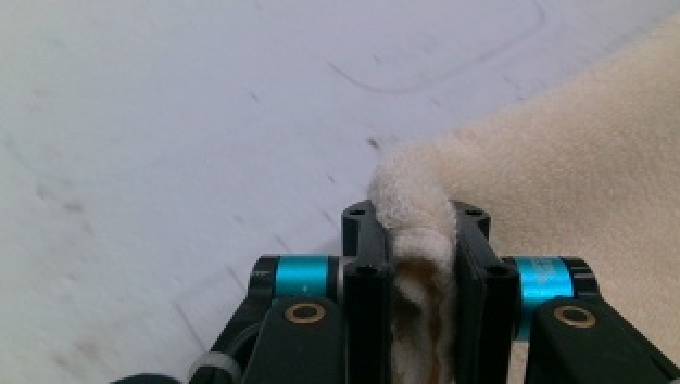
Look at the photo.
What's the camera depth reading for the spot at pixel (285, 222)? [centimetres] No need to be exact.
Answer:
17 cm
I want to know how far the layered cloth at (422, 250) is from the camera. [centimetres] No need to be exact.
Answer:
10 cm
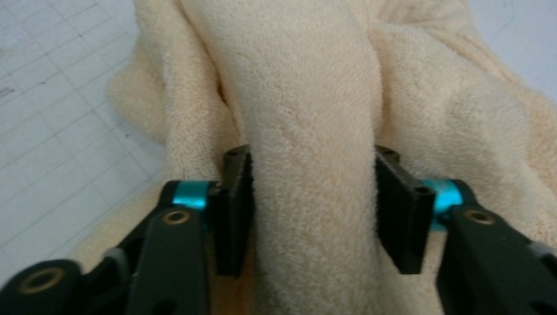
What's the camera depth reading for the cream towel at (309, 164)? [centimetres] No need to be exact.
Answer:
8 cm
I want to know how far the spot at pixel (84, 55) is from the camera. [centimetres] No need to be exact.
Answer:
18 cm
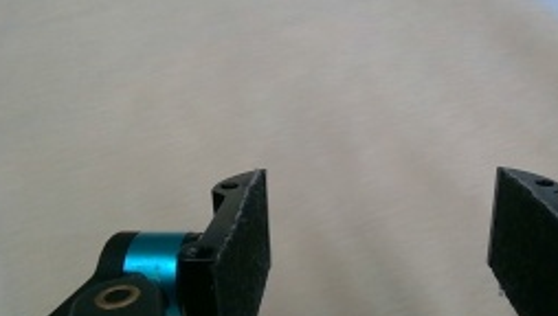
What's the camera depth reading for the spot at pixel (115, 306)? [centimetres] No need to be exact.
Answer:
7 cm
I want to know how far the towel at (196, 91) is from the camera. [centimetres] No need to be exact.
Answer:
23 cm
